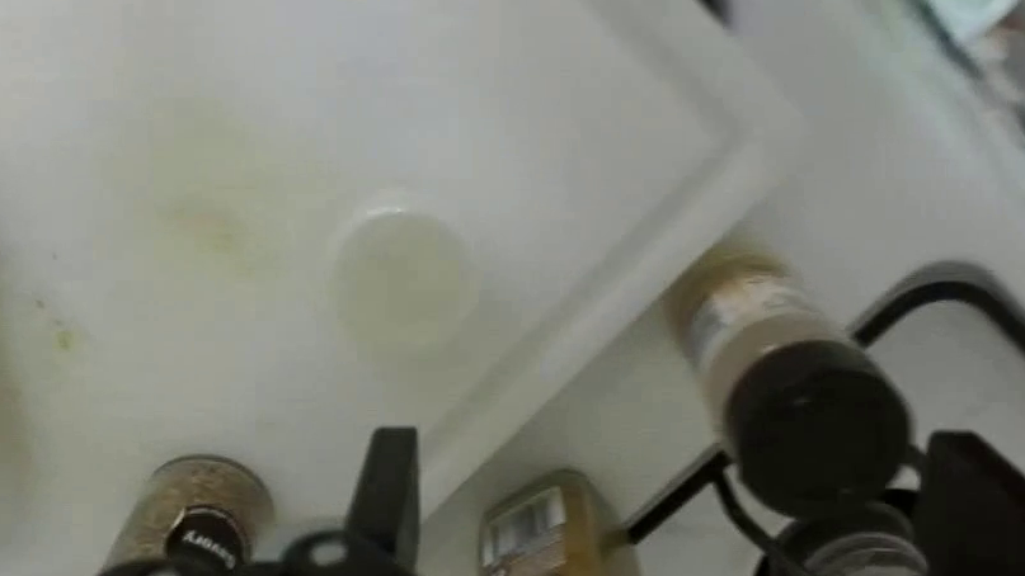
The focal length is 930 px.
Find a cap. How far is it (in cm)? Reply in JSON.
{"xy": [819, 430], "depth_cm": 23.8}
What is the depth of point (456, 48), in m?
0.25
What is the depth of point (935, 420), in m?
0.36
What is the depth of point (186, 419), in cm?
30.1
